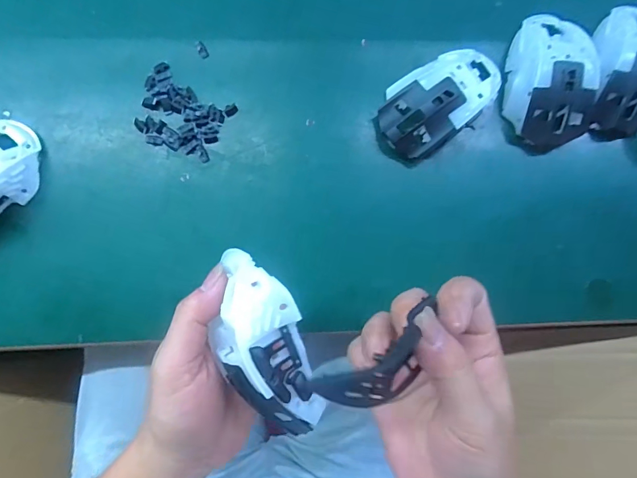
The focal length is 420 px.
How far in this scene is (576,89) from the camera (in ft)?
1.133

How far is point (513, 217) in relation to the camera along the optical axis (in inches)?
14.42

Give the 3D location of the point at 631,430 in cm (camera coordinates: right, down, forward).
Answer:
(31.7, 19.4, 42.4)

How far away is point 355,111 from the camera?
14.26 inches

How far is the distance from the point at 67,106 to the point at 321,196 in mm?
222

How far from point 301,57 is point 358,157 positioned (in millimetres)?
102

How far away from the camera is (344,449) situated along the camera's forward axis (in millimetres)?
397

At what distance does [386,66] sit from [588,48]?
170mm

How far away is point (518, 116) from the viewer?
363 mm

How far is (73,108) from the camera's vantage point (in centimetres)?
34.6

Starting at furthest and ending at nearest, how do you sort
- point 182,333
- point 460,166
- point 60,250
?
1. point 460,166
2. point 60,250
3. point 182,333

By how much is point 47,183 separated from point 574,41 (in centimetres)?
45.4

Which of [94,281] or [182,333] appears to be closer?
[182,333]

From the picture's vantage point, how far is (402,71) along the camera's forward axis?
1.190ft

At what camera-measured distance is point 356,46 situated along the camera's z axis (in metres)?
0.367

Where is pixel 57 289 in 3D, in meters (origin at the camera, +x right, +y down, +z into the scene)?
(-0.206, 0.040, 0.330)

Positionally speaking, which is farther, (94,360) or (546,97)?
(94,360)

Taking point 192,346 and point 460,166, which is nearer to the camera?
point 192,346

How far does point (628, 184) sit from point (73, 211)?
482 mm

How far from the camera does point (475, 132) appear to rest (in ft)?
1.211

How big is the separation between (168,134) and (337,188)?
14.7cm

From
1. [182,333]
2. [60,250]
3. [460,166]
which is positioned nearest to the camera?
[182,333]

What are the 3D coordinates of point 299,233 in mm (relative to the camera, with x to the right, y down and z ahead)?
(-16, -5, 353)
